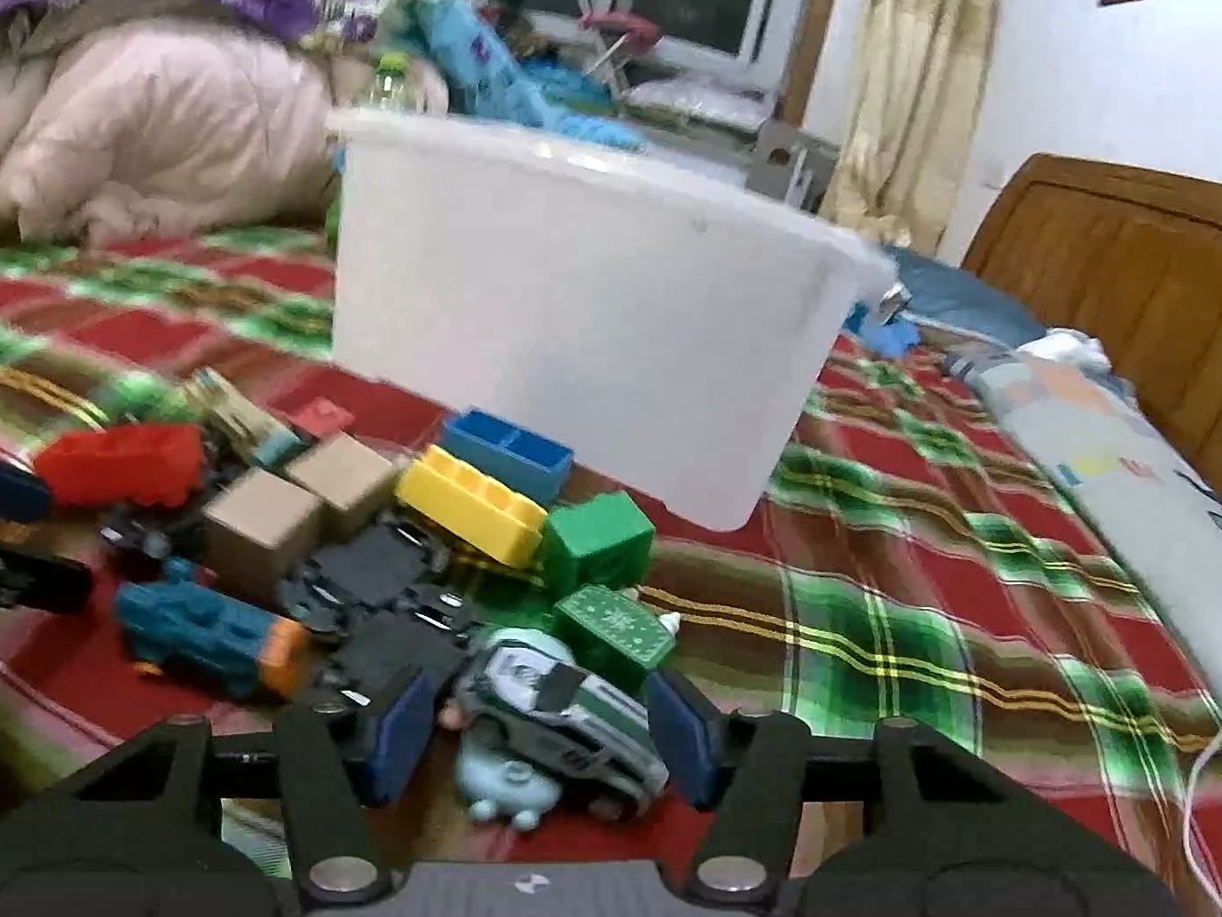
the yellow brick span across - 1 inch
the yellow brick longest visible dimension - 2 inches
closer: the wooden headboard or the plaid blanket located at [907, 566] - The plaid blanket
